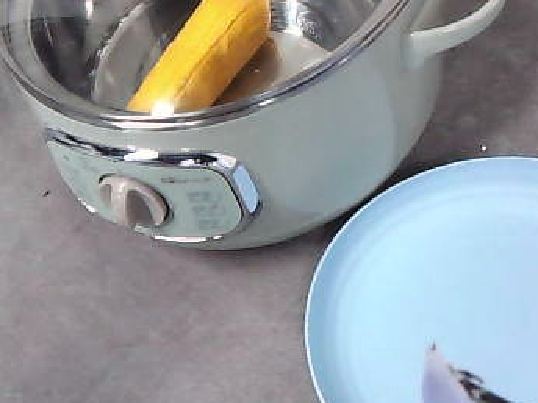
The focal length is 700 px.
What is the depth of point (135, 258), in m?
0.449
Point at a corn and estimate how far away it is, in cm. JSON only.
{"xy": [224, 33], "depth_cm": 40.8}
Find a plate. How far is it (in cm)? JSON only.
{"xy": [526, 264], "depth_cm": 37.7}
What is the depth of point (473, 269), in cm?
38.5
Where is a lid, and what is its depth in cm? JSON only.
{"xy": [91, 2], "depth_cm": 45.1}
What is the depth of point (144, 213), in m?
0.373
